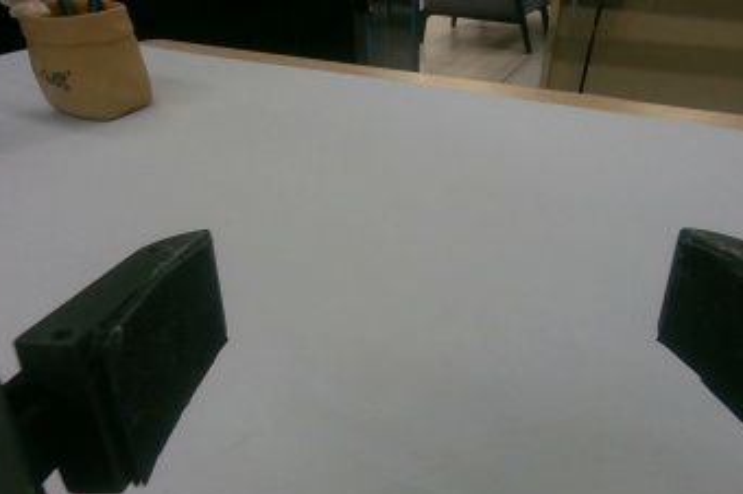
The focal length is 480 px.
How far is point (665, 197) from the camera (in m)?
0.276
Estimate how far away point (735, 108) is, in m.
1.356
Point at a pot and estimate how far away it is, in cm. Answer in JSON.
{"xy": [86, 68], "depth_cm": 35.8}
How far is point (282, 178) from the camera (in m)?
0.303
